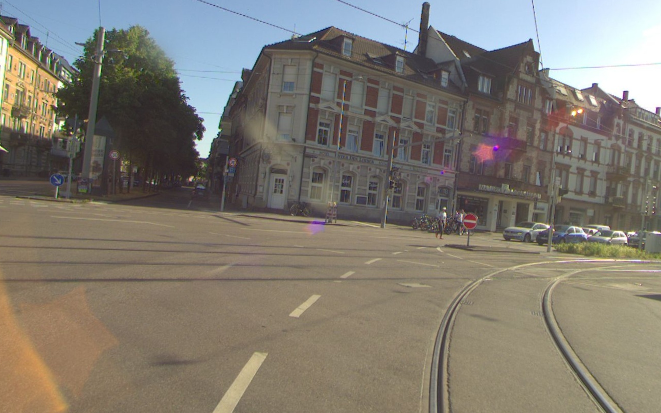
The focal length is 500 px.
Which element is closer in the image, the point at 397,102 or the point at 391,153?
the point at 391,153

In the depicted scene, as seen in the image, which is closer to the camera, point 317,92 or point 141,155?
point 317,92

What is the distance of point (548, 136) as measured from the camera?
165 feet

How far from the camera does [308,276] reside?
9.09m

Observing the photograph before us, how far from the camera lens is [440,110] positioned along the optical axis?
1663 inches

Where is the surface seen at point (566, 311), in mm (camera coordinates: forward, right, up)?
(8062, 3931, -1686)

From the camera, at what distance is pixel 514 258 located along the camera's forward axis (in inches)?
676

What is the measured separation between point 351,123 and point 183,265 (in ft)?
97.7

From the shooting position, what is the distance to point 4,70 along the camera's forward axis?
60.7 metres

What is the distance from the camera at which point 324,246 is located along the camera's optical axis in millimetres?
14796

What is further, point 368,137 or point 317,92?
point 368,137

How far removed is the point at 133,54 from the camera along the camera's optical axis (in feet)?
134

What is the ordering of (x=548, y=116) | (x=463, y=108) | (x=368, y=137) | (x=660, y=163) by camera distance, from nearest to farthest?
(x=368, y=137) → (x=463, y=108) → (x=548, y=116) → (x=660, y=163)

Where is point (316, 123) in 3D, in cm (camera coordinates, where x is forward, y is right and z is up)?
(3613, -92, 569)

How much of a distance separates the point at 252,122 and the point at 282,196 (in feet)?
44.3

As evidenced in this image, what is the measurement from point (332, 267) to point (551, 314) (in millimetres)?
4471

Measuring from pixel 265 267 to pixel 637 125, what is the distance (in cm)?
6429

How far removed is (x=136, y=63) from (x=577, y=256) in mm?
34271

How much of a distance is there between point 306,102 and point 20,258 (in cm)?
2866

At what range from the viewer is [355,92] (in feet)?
124

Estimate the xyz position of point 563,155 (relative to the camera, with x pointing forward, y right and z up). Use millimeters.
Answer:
(51594, 24901, 5268)

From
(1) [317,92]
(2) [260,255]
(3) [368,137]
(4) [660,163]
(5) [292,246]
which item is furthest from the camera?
(4) [660,163]

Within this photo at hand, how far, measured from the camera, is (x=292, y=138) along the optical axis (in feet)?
118
